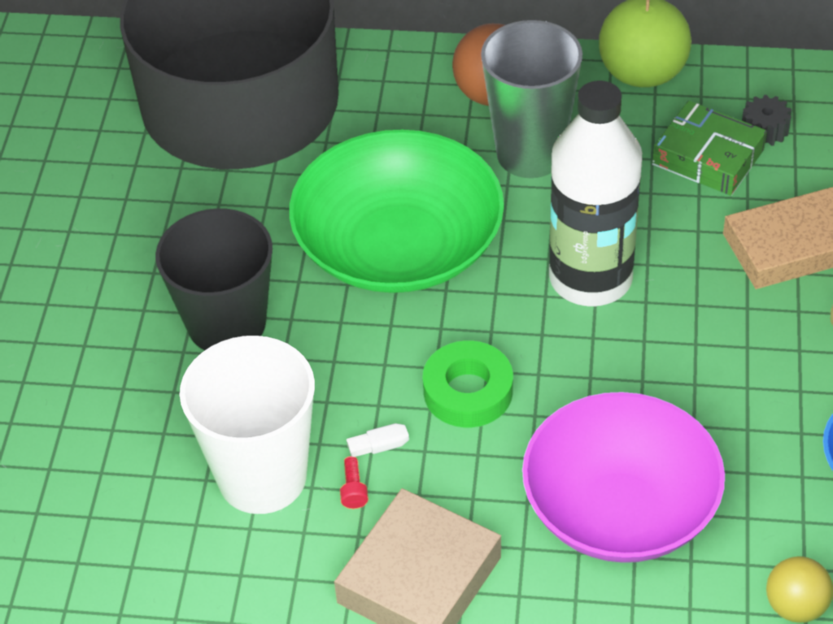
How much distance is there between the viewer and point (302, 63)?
1.485 metres

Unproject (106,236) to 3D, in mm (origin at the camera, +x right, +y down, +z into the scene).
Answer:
(-242, -59, 1498)

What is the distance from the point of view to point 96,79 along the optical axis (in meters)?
1.614

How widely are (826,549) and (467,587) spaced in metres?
0.246

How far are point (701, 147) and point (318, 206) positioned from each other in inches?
11.96

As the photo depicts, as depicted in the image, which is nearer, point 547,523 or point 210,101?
point 547,523

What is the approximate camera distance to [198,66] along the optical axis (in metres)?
1.614

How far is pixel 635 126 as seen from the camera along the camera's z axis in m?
1.554

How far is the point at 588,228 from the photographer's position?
4.492ft

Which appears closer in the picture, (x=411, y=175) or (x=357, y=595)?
(x=357, y=595)

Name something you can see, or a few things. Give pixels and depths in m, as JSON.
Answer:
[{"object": "cup", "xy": [529, 108], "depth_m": 1.450}]

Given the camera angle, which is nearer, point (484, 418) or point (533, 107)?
point (484, 418)

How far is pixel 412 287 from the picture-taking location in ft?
4.602

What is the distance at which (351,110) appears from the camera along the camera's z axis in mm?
1579

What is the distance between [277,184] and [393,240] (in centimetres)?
11.5

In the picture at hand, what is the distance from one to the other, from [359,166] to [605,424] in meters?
0.312

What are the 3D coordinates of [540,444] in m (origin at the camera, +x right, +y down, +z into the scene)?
(0.085, 0.091, 1.310)

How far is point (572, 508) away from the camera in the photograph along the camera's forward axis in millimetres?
1312
